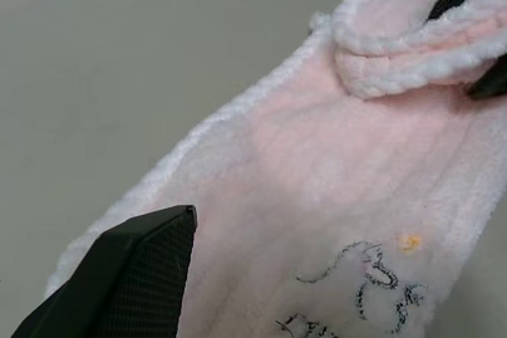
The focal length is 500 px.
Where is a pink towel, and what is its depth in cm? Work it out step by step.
Pixel: (345, 205)
Edge pixels: (182, 143), (452, 283)
Apparent size = sqrt((452 - 182)^2 + (283 - 143)^2) = 304 px
Physical size: about 12.0 cm
Distance = focal length * physical size / apparent size = 500 * 12.0 / 304 = 19.7 cm
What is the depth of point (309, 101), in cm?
23.2
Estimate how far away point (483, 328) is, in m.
0.165
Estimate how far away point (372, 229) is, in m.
0.179
